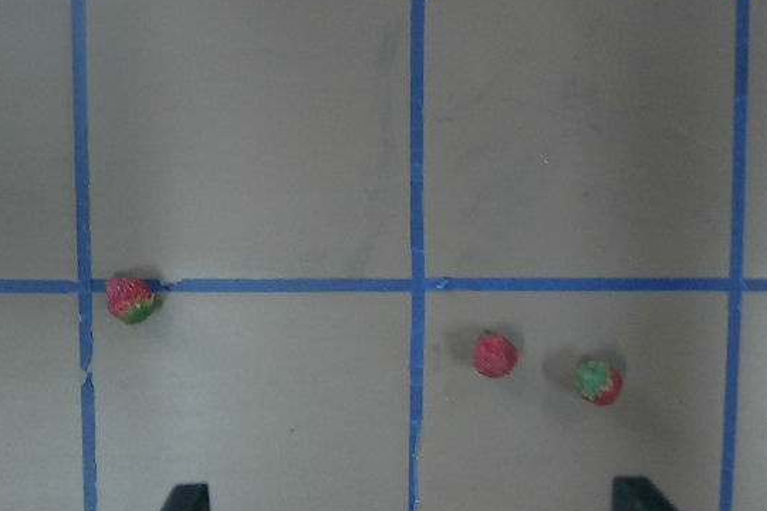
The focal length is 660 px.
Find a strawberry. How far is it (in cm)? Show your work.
Location: (129, 297)
Edge pixels: (107, 300), (154, 300)
Size in pixels = 154 - 107 = 47 px
True size ≈ 3.1 cm
Distance from the camera = focal length * true size / size in pixels = 660 * 3.1 / 47 = 43.5 cm
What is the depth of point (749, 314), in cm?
49.0
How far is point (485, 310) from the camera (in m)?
0.487
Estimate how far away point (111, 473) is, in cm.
49.1
